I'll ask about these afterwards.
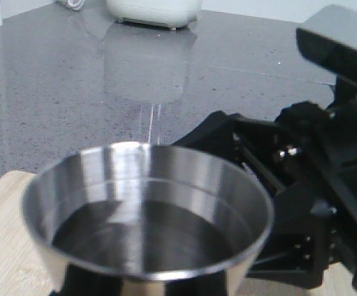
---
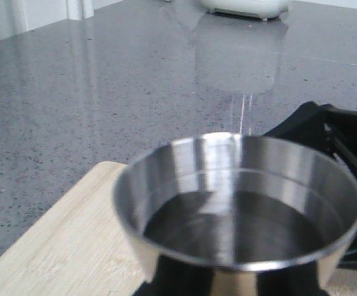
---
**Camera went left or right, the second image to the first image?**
right

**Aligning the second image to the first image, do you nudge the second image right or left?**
left

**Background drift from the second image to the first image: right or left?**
left

